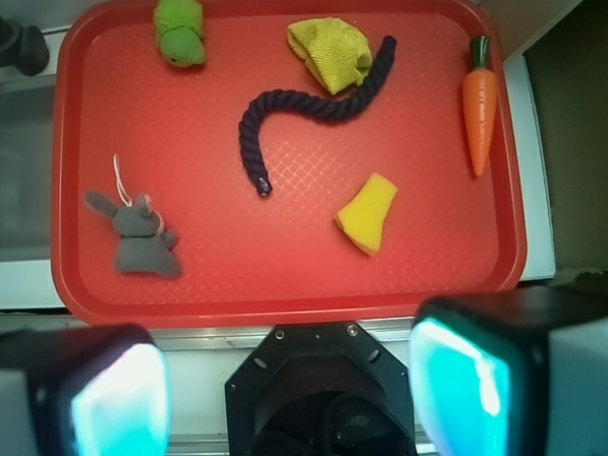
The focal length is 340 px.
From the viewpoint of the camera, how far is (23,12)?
0.29 metres

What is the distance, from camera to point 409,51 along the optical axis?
1.045ft

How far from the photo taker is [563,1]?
0.771ft

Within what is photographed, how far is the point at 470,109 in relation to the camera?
0.30 metres

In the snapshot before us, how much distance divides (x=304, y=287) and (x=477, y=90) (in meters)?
0.24

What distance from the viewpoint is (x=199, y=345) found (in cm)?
28.1

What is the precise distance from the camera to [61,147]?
27.9cm

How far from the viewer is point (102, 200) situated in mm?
249

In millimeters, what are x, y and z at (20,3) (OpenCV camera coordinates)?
(-276, -220, 280)

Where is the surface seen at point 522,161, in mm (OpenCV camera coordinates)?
(218, -66, 329)

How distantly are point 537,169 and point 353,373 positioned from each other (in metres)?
0.27

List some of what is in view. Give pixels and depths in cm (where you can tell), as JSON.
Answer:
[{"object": "orange carrot", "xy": [479, 106], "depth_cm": 30.1}, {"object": "gray animal", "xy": [137, 235], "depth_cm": 25.9}, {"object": "dark rope", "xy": [311, 106]}, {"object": "yellow sponge", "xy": [368, 215], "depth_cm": 27.5}, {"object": "green turtle", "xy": [179, 27], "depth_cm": 28.1}, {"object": "yellow cloth", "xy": [331, 50], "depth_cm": 27.2}]

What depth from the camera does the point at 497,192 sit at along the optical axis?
1.019ft

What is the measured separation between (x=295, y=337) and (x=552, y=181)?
0.958 ft

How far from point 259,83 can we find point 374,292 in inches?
8.58
